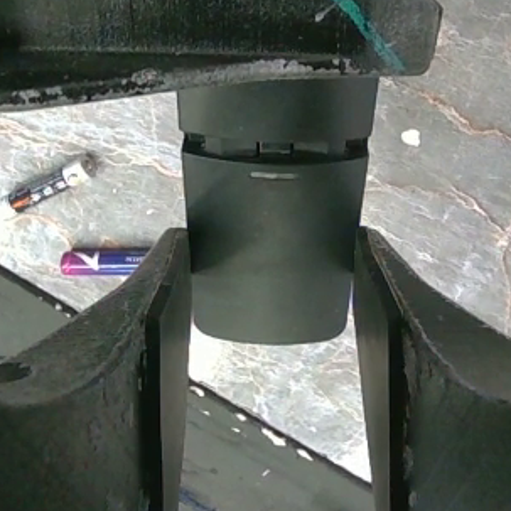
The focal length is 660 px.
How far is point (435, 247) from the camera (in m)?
0.264
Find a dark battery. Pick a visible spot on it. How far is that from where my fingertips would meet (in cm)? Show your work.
Where the fingertips would meet: pixel (273, 242), depth: about 14.9 cm
Dark battery: pixel (75, 172), depth: about 25.9 cm
Ahead = object depth - fingertip depth = 25.9 - 14.9 = 11.0 cm
Right of the fingertips: about -8.0 cm
Down from the fingertips: about -1.4 cm
Distance = sqrt(ahead^2 + right^2 + down^2) = sqrt(11.0^2 + (-8.0)^2 + (-1.4)^2) = 13.7 cm
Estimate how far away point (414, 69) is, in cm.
11.0
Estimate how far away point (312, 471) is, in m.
0.312
